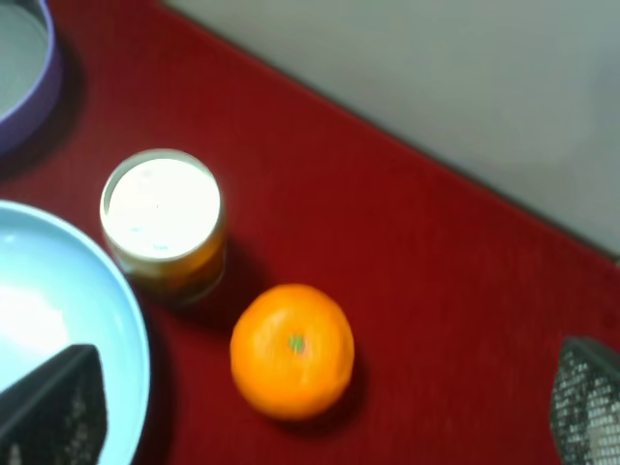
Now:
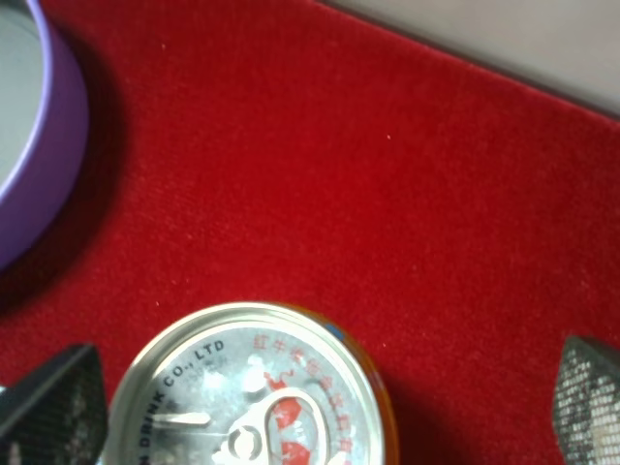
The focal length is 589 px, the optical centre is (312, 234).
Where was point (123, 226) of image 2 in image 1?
[78, 135]
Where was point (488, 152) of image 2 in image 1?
[290, 120]
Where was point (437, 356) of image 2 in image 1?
[252, 218]
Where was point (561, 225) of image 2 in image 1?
[322, 160]
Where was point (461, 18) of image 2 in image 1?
[282, 49]
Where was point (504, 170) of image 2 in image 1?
[297, 130]
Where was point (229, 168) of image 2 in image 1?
[145, 110]
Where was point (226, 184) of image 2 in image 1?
[143, 119]
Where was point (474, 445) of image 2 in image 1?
[266, 260]
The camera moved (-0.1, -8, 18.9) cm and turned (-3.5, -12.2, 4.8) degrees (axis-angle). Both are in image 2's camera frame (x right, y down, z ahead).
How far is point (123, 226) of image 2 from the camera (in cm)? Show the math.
In image 1: (78, 135)
Lens distortion: small
Without the rotation = (78, 135) rotated by (3.5, 12.2, -4.8) degrees = (204, 119)
Disparity in y = 119 - 226 = -107 px
Pixels from centre = 119 - 234 = -115 px
Depth = (focal length · move down - pixels from centre · move ahead) / disparity = (589 · (-8) - (-115) · 18.9) / (-107) = (-4712 - (-2173.5)) / (-107) = -2538.5 / (-107) = 23.7 cm
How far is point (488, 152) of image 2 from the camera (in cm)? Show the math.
In image 1: (290, 120)
Lens distortion: small
Without the rotation = (290, 120) rotated by (3.5, 12.2, -4.8) degrees = (406, 77)
Disparity in x = 406 - 488 = -82 px
Pixels from centre = 406 - 312 = 94 px
Depth = (focal length · move right - pixels from centre · move ahead) / disparity = (589 · (-0.1) - 94 · 18.9) / (-82) = (-58.9 - 1776.6) / (-82) = -1835.5 / (-82) = 22.4 cm
